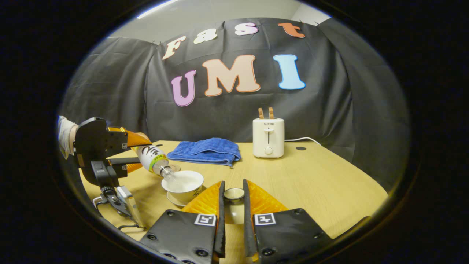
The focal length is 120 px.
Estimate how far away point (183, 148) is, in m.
0.53
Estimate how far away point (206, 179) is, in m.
0.31
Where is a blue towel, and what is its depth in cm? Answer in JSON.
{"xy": [214, 150], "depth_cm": 45.8}
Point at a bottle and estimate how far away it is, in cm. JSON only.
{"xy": [152, 156], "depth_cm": 19.1}
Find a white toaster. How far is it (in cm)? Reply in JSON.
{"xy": [268, 127], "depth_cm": 42.0}
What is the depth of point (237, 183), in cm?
28.2
